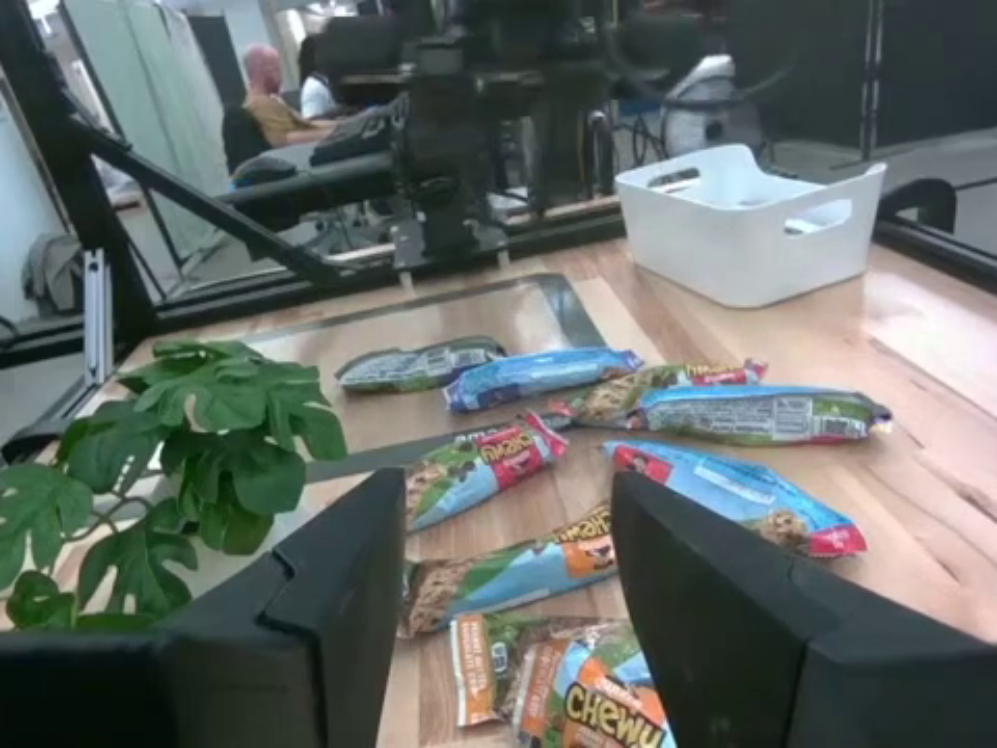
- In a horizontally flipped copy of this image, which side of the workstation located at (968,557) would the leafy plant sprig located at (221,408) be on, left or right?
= right
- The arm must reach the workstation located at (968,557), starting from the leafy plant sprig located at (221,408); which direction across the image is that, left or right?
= right
